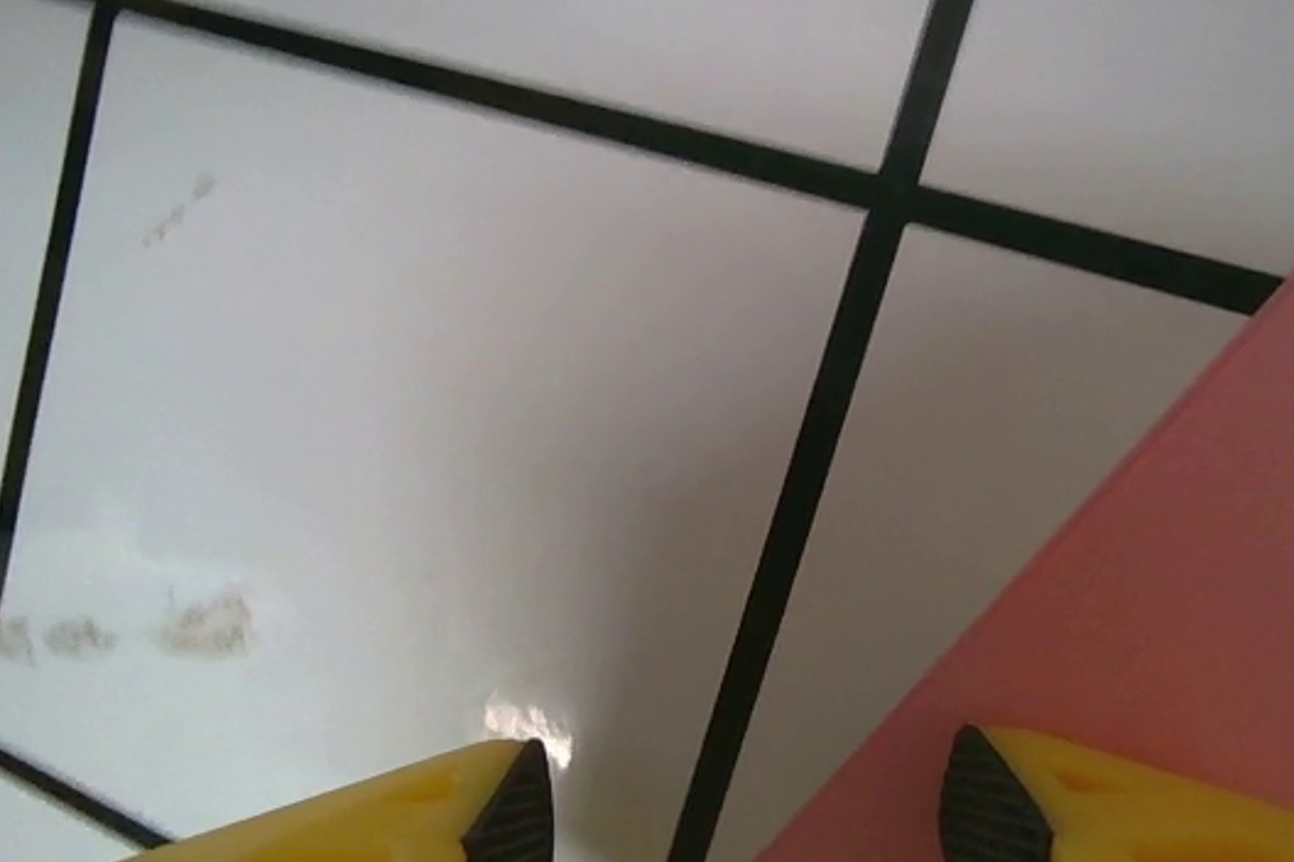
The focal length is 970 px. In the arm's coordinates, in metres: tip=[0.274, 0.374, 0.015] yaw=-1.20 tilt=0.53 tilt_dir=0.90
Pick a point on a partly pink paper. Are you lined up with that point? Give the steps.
Partly pink paper: pixel (1275, 613)
Going straight down, the gripper lands at: (768, 765)
Error right in the picture ≈ 0.046 m
Error up in the picture ≈ 0.017 m
Picture right, in the arm's axes = (cos(yaw), sin(yaw)) = (cos(-1.20), sin(-1.20)) = (0.362, -0.932)
Picture up, in the arm's axes = (-sin(yaw), cos(yaw)) = (0.932, 0.362)
Move = error right × picture right + error up × picture up = 0.046 × (0.362, -0.932) + 0.017 × (0.932, 0.362) = (0.032, -0.037) m
Target = tip + move = (0.274, 0.374) + (0.032, -0.037) = (0.306, 0.337) m
Length of the move = √(0.032² + (-0.037)²) = 0.049 m
Lined up (within 0.02 m)? 0.049 ≥ 0.02, so no
